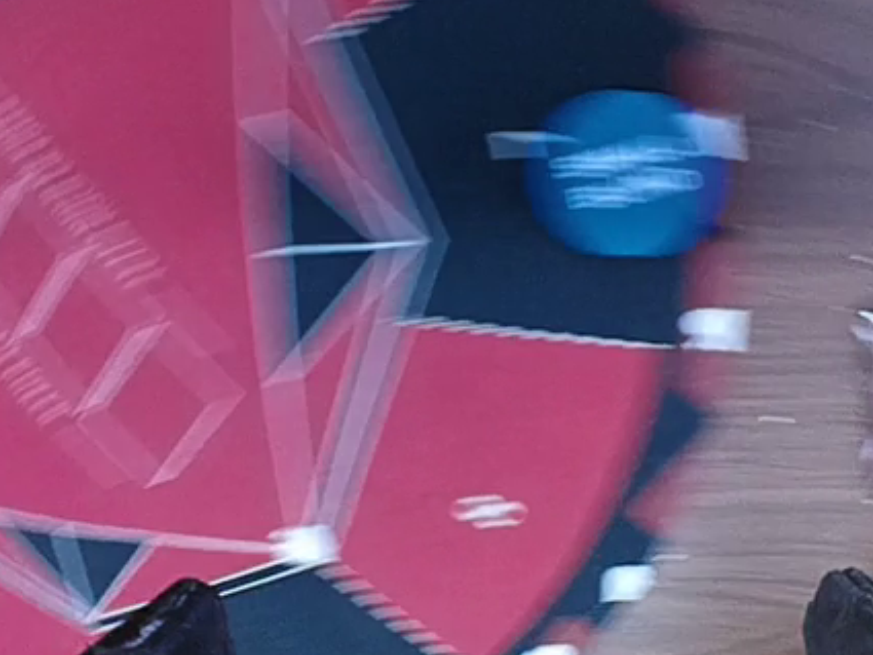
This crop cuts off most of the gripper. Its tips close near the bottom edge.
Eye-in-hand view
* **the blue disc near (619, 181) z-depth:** 198 millimetres
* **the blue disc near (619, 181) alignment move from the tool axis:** 30 millimetres to the right, 27 millimetres up
